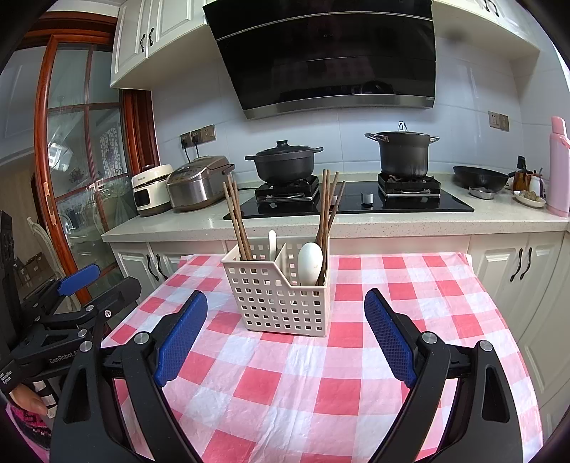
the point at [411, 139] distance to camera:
58.7 cm.
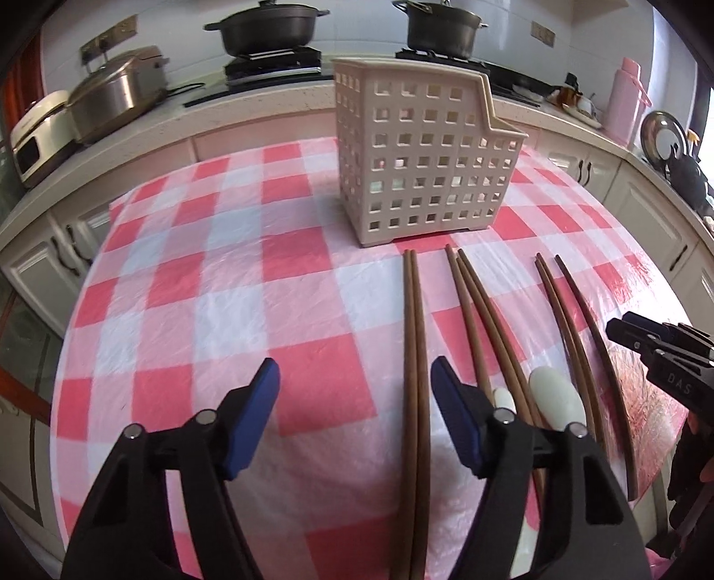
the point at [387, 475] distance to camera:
12.4 cm.
